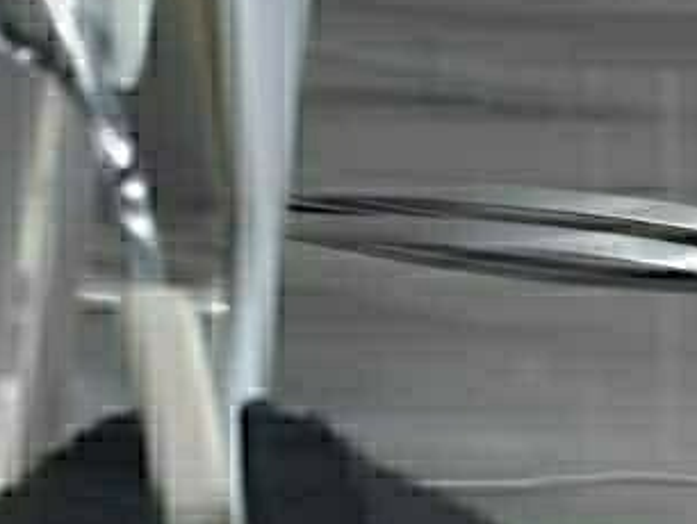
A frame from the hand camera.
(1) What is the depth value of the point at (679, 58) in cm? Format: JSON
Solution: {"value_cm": 200}
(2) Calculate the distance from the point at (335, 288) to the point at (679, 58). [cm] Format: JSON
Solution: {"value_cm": 54}
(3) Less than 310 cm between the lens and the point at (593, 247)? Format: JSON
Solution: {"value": true}
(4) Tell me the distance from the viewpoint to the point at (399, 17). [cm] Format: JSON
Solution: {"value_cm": 204}
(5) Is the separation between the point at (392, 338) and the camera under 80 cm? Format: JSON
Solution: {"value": false}
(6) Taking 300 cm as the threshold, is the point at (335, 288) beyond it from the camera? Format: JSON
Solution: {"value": false}
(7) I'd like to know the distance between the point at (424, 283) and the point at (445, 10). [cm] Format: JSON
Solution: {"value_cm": 39}
